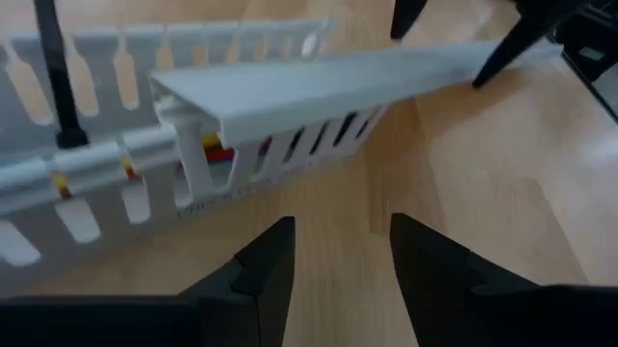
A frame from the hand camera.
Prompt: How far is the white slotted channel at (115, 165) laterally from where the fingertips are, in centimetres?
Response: Left 5.8 cm

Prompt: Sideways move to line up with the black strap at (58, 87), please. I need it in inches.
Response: Left 3.3 in

